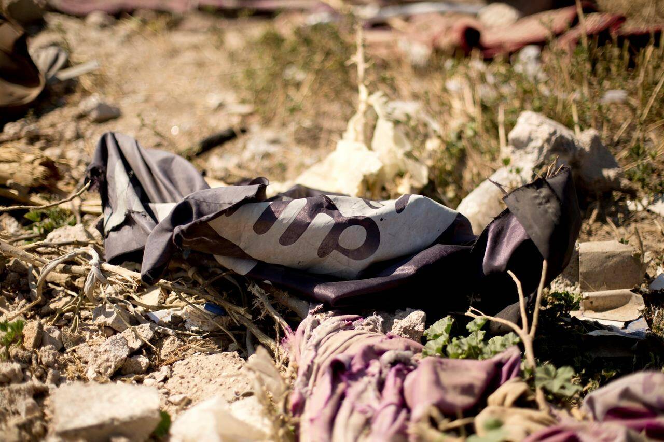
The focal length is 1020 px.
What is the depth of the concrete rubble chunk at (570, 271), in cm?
159.5
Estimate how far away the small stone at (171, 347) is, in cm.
150.4
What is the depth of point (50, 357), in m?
1.436
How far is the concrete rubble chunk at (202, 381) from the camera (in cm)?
145.1
